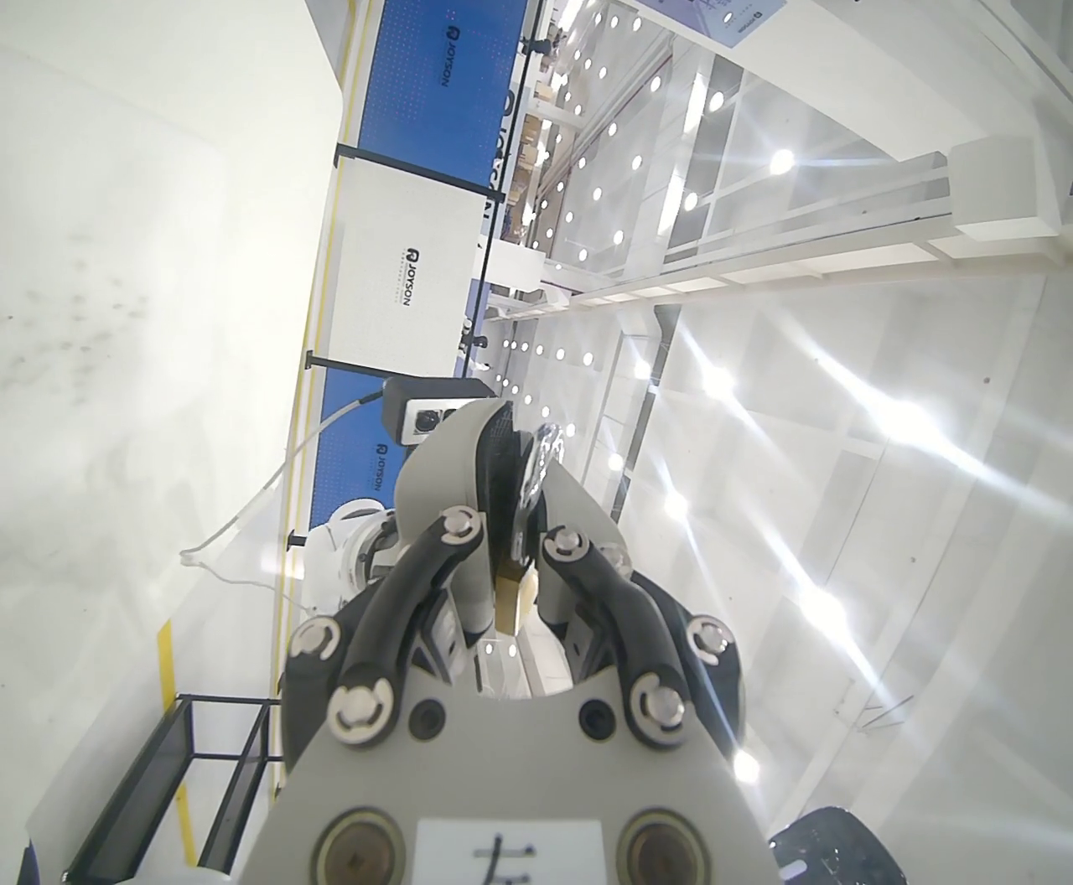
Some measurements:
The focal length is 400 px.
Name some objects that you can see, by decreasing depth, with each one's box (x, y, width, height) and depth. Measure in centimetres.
blue partition panel: [309, 369, 97, 159], 313.4 cm
white partition panel: [327, 159, 157, 217], 270.7 cm
blue partition panel: [358, 0, 168, 186], 237.4 cm
black metal rack: [65, 695, 217, 190], 135.6 cm

